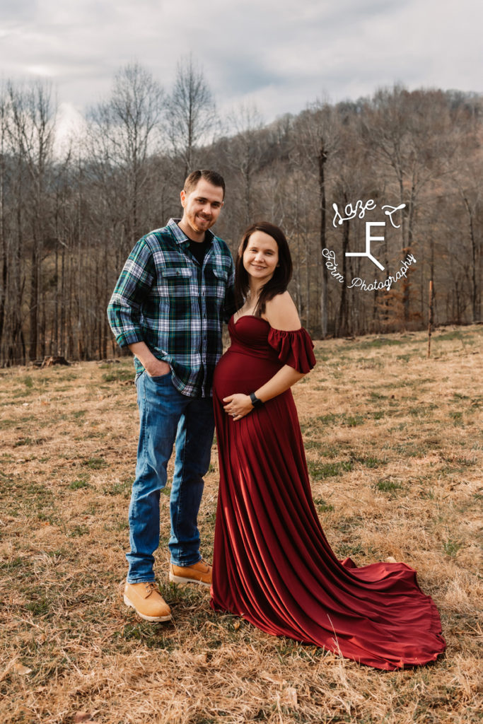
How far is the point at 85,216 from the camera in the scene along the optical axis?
85.7 ft

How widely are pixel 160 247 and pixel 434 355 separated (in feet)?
38.3

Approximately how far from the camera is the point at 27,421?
26.5ft

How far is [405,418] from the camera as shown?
301 inches

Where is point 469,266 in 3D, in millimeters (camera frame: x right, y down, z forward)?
(14541, -6119, 33375)

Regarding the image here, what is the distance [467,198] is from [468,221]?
1.73m

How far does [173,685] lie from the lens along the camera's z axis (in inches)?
93.7

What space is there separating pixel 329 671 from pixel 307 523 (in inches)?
27.9

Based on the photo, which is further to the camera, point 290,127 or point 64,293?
point 290,127

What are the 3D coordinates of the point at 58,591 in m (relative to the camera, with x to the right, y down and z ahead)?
(-1.16, 1.46, 3.31)

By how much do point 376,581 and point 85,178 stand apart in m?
25.2

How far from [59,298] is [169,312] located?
2609cm

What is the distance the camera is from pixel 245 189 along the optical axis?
27719mm

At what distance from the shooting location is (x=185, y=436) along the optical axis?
3.19 meters

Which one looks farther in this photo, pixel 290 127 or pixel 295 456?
pixel 290 127

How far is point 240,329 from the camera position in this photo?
288 cm

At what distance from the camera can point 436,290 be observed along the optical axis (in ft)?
118

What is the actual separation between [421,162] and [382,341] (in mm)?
20603

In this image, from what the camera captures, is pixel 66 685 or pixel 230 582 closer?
pixel 66 685

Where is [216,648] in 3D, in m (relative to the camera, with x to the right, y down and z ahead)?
(-0.13, 1.46, 2.67)

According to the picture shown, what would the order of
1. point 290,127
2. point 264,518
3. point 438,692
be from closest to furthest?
1. point 438,692
2. point 264,518
3. point 290,127

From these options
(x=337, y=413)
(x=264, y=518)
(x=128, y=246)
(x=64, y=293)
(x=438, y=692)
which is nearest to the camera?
(x=438, y=692)

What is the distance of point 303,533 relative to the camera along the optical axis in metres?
2.84
